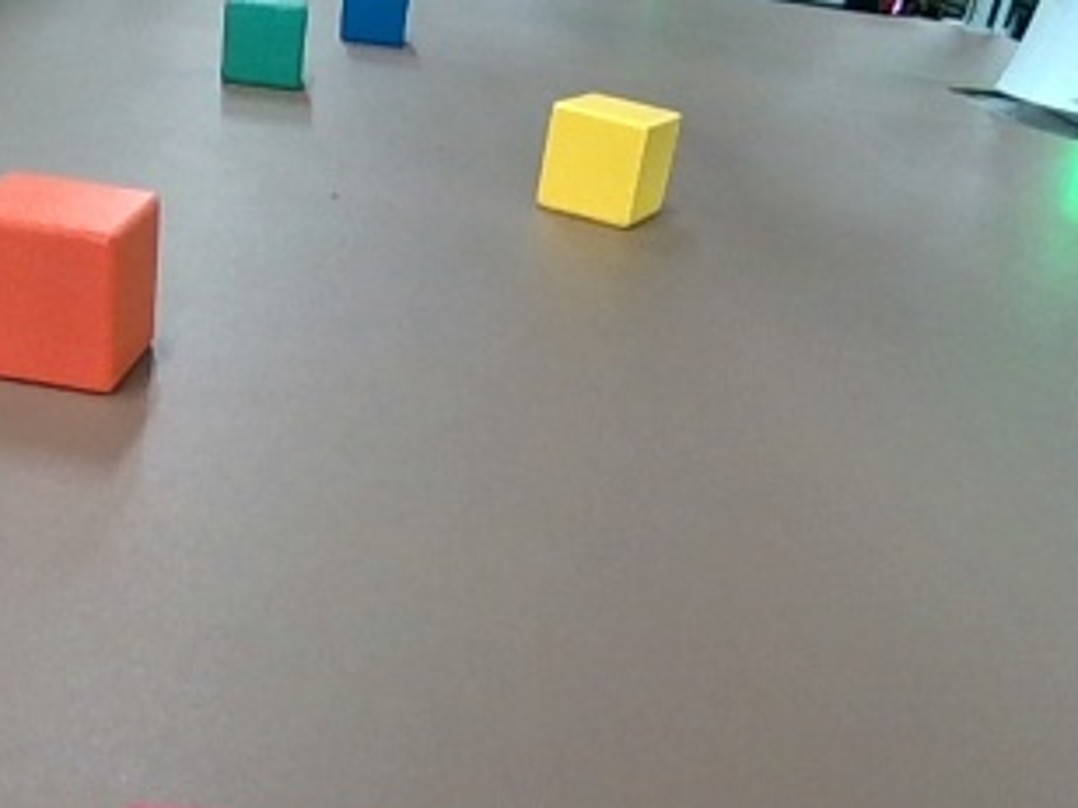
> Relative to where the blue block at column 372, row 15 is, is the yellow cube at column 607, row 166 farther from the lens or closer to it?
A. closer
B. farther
A
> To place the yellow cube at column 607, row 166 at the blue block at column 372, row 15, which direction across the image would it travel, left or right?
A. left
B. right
A
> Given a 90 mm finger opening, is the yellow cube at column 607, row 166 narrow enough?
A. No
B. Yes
B
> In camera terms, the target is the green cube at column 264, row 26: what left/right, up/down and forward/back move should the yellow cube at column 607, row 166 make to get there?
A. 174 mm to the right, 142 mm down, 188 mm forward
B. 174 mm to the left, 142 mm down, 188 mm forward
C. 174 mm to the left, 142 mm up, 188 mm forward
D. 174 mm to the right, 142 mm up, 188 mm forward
C
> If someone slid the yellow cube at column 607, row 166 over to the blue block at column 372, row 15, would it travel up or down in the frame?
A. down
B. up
B
